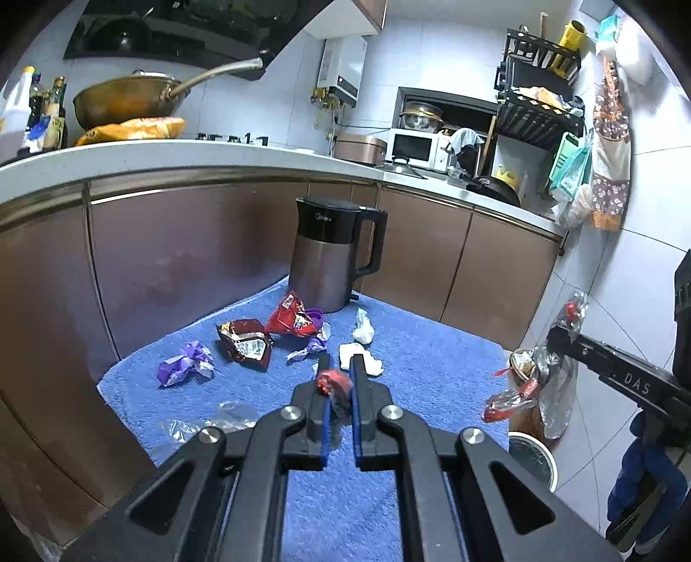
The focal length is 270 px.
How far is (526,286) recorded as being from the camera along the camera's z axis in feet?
3.34

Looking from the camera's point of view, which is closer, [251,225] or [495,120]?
[251,225]

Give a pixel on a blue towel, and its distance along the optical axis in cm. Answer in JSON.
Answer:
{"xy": [432, 368], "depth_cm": 47.0}

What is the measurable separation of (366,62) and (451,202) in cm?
135.6

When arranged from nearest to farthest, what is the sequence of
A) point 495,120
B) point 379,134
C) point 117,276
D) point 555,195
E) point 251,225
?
point 117,276, point 251,225, point 555,195, point 495,120, point 379,134

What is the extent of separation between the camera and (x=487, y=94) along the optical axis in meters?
1.18

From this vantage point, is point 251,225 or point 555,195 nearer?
point 251,225

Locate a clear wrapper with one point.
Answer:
(215, 422)

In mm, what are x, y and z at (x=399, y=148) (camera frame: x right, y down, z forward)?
(385, -952, 1566)

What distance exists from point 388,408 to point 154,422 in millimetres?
346

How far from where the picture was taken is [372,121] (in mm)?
1571

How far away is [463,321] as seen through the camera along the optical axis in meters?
1.22

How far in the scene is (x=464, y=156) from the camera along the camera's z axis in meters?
1.33

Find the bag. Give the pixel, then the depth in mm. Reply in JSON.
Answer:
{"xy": [549, 381], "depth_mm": 152}

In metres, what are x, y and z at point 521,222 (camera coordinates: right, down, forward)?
(0.793, -0.301, 0.943)

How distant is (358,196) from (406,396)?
0.84 meters

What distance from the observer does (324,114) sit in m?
1.47

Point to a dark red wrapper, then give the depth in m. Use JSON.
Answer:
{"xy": [245, 344], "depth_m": 0.422}

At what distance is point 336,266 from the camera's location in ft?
1.87

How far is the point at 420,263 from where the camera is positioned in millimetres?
1229

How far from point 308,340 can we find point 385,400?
380 millimetres
